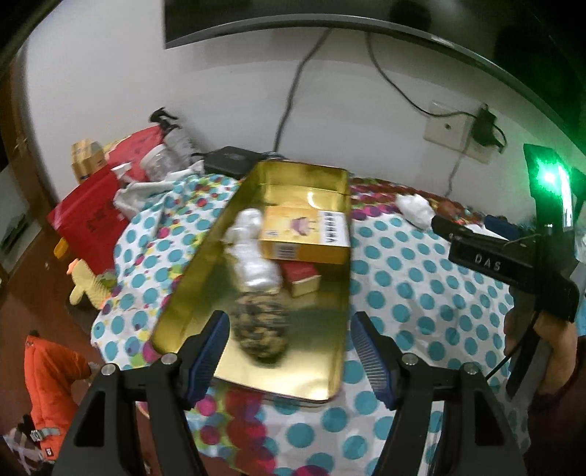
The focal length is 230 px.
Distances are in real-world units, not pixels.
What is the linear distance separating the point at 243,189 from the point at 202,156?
9.26 inches

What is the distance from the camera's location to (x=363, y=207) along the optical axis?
364mm

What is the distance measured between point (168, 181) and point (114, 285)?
0.239 metres

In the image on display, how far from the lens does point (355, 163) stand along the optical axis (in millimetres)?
436

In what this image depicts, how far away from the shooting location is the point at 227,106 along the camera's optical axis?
411 mm

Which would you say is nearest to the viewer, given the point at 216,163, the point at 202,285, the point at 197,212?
the point at 202,285

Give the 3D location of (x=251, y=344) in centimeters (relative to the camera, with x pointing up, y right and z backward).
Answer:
(-7.2, -3.0, -16.5)

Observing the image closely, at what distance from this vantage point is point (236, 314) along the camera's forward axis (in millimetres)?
172

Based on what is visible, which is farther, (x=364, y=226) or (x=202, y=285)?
(x=364, y=226)

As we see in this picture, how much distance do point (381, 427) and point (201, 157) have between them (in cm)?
56.3

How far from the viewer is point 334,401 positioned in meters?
0.166

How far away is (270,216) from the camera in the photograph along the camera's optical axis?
233 millimetres

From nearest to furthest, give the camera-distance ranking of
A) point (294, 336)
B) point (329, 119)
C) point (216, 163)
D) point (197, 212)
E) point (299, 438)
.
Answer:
point (299, 438), point (294, 336), point (197, 212), point (329, 119), point (216, 163)

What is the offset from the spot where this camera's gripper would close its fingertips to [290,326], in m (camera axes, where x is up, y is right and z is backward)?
(-0.039, 0.002, -0.086)

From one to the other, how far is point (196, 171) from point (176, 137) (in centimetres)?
12.4

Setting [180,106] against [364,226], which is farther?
[180,106]

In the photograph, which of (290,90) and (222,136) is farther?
(222,136)

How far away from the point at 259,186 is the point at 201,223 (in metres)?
0.122

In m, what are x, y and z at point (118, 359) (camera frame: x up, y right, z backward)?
(-0.119, -0.190, -0.174)

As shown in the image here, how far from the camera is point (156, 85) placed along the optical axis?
0.383 meters

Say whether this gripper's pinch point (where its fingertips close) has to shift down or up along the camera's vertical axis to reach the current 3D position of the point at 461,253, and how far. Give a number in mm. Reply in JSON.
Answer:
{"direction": "up", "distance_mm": 34}

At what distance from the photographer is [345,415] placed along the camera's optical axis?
15.6 centimetres

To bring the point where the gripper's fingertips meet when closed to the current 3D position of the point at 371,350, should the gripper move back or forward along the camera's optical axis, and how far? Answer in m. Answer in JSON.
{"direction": "back", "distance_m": 0.047}

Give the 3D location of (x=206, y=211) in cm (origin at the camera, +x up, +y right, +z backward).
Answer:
(6.7, -13.6, -34.7)

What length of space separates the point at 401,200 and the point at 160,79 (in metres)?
0.619

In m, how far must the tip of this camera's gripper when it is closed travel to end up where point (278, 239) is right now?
0.094

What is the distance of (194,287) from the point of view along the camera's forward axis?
8.60 inches
